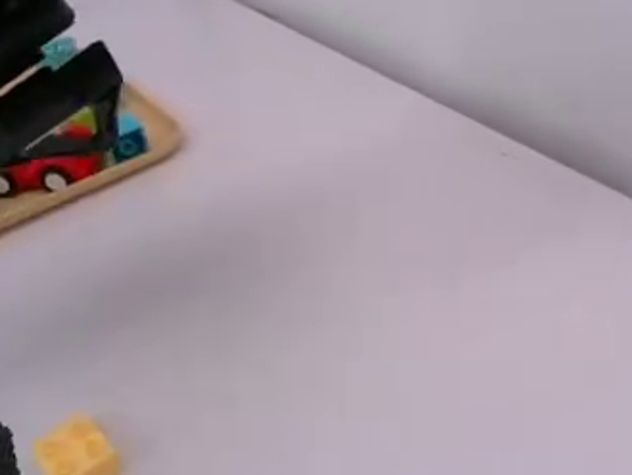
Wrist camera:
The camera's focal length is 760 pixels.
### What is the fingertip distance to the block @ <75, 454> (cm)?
About 34 cm

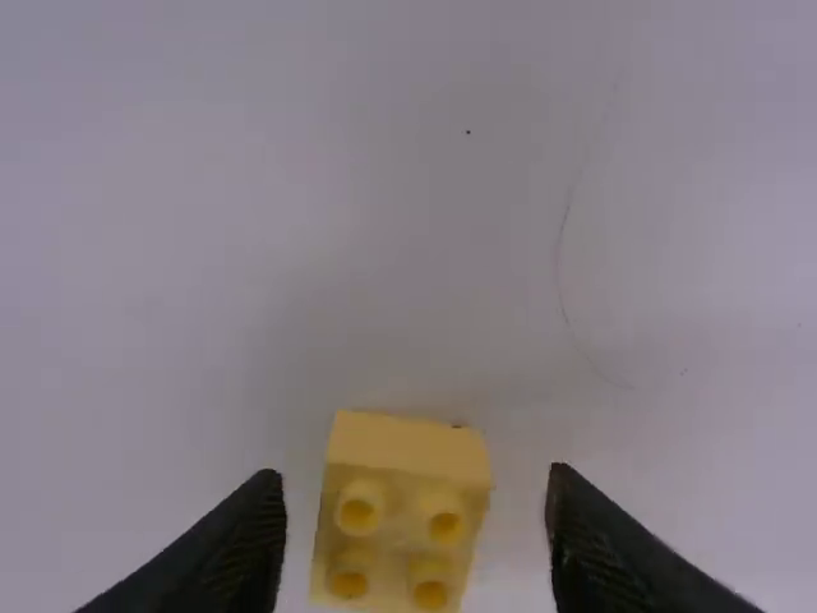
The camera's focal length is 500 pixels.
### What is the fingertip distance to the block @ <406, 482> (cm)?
About 1 cm

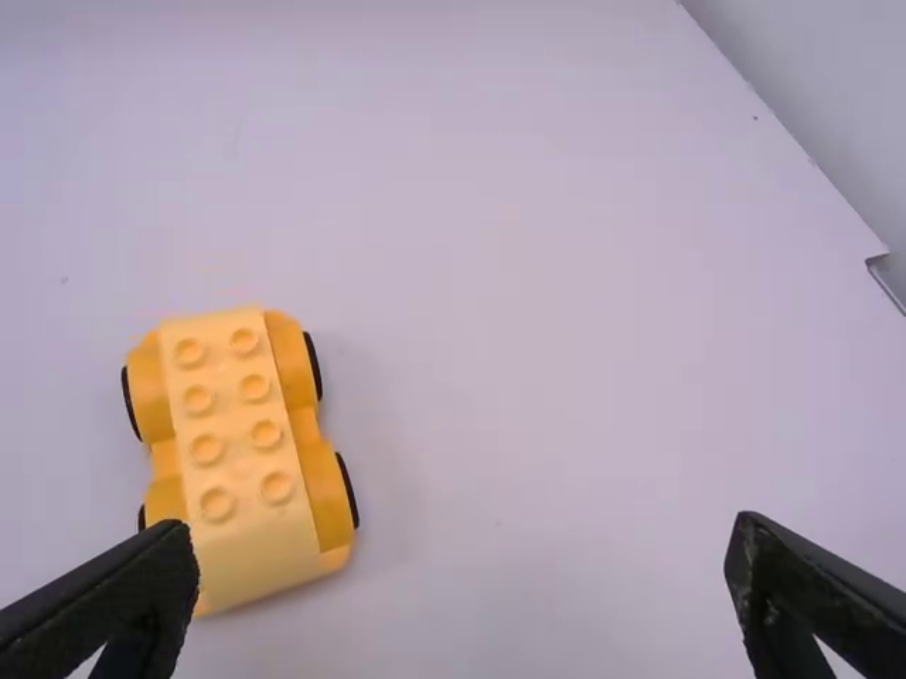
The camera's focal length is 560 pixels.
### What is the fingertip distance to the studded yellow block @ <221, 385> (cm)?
About 10 cm

